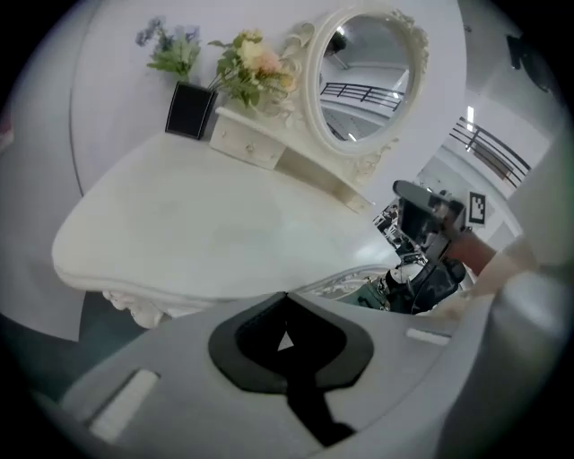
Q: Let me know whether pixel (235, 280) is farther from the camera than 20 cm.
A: no
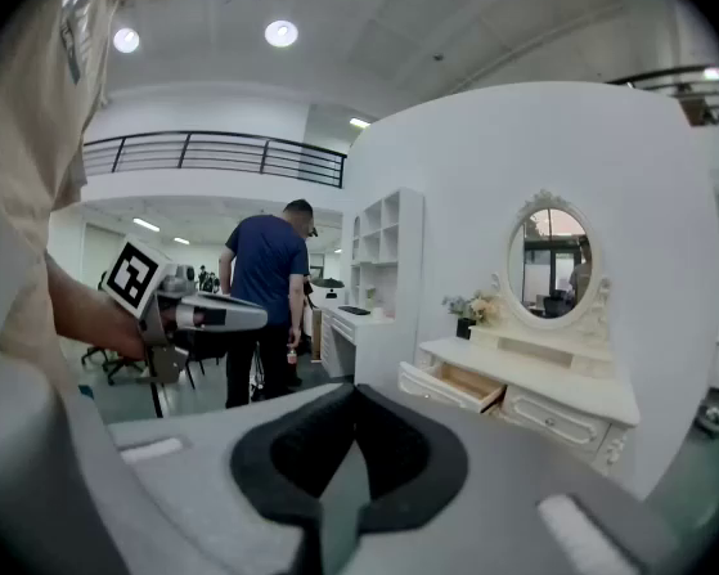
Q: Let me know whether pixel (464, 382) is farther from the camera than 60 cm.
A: yes
